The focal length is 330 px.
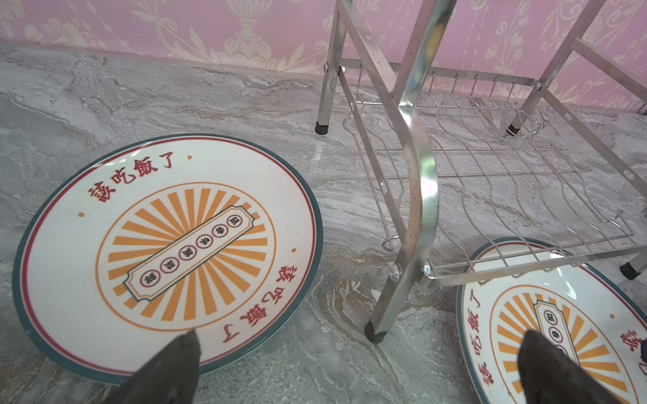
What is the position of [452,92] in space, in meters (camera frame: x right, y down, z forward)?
(0.224, -0.178, 0.530)

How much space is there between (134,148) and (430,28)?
26.7cm

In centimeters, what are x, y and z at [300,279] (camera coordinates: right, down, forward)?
(-1.6, 5.2, 25.8)

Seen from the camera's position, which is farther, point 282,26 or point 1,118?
point 282,26

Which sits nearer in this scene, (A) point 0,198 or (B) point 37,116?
(A) point 0,198

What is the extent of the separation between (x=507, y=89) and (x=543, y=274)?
1.251 ft

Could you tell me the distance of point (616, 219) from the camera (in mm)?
398

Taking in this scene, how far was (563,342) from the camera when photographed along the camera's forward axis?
28.2 cm

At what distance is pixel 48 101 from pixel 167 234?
208 millimetres

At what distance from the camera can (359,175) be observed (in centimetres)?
36.7

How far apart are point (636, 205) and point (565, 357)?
52.3 cm

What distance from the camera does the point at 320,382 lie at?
23.9cm

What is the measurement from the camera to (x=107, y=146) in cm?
33.2

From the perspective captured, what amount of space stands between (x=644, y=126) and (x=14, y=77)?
1018 millimetres

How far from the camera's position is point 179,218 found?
11.43 inches

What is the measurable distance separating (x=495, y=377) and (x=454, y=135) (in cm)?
29.7

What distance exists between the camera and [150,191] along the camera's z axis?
0.986 feet

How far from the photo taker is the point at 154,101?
1.250ft

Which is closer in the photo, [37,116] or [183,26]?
[37,116]

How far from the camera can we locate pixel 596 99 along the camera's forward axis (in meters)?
0.63

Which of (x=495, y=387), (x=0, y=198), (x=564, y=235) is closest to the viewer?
(x=495, y=387)

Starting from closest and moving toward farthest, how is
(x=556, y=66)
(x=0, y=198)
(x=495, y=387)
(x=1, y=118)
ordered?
(x=495, y=387), (x=0, y=198), (x=1, y=118), (x=556, y=66)

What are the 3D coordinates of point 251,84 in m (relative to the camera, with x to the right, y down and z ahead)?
(-0.094, -0.148, 0.434)
